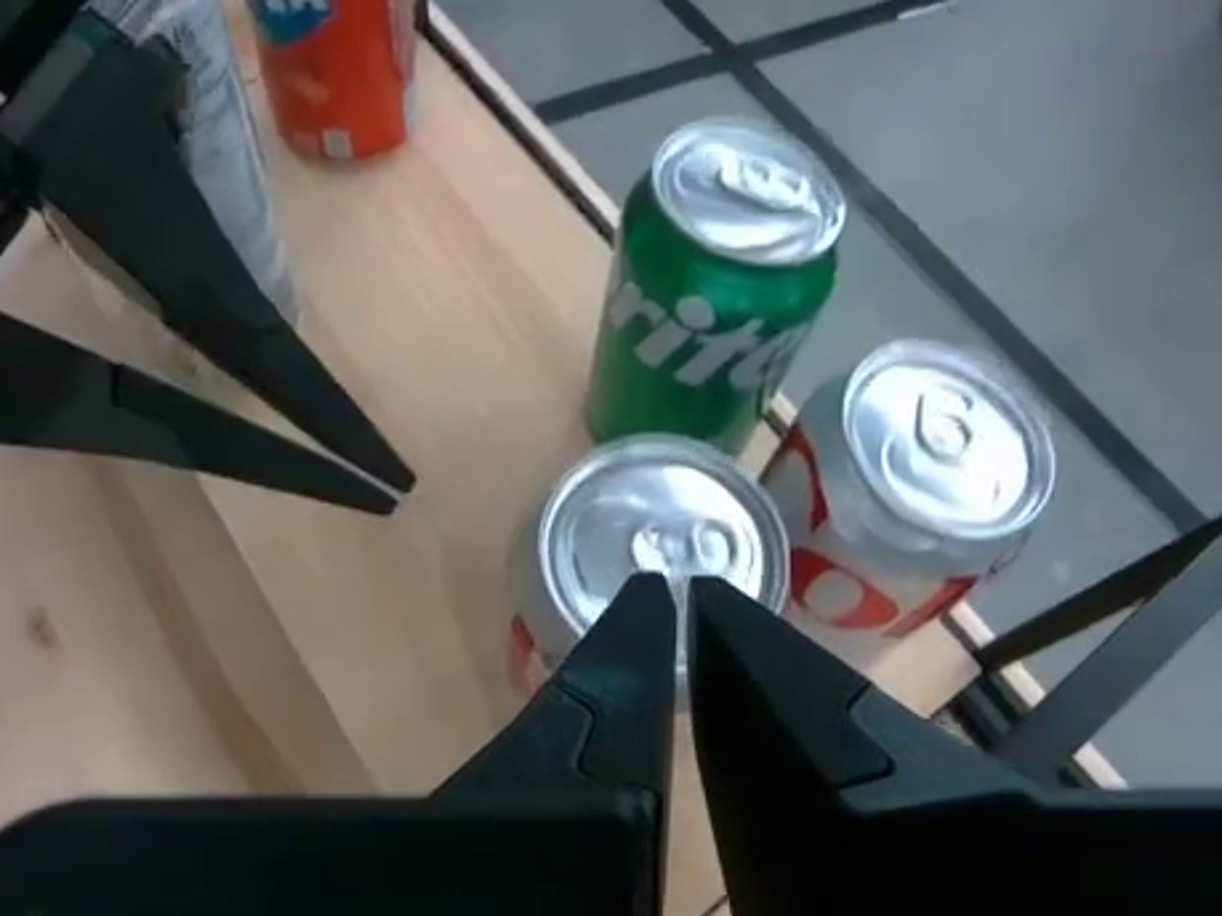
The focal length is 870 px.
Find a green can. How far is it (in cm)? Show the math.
Location: (736, 203)
Endpoints: (613, 269), (817, 309)
Size in the image = sqrt((817 - 613)**2 + (309 - 269)**2) = 208 px
Real size ~ 5.9 cm
Distance from the camera = focal length * real size / size in the image = 870 * 5.9 / 208 = 24.7 cm
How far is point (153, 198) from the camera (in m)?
0.126
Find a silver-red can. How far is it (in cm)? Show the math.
Location: (914, 467)
Endpoints: (814, 392), (973, 585)
Size in the image = sqrt((973 - 814)**2 + (585 - 392)**2) = 250 px
Real size ~ 6.0 cm
Distance from the camera = focal length * real size / size in the image = 870 * 6.0 / 250 = 20.9 cm
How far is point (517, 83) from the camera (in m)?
1.755
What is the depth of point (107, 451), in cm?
13.0
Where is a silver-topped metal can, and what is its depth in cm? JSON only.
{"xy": [658, 507], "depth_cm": 18.8}
